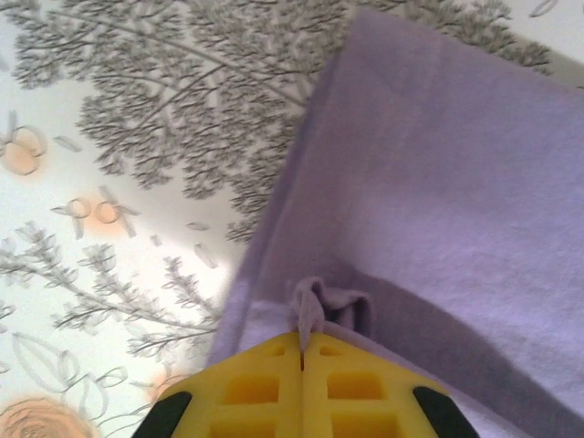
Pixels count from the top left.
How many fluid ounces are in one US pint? 16 fluid ounces
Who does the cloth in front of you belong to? I can't tell from the photo who owns it.
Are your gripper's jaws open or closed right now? They are closed, with the tips pressed together.
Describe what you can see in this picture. A yellow gripper is at a fold of purple fabric lying on a white surface printed with grey plant drawings and orange spots.
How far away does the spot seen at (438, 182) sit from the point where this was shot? Roughly 10.0 cm
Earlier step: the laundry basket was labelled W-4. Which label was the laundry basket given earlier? W-4
